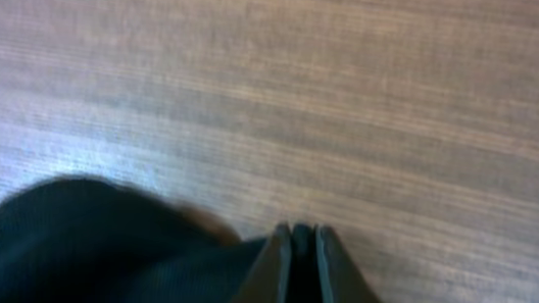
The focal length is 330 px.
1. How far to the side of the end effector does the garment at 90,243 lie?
Looks like 6.8 centimetres left.
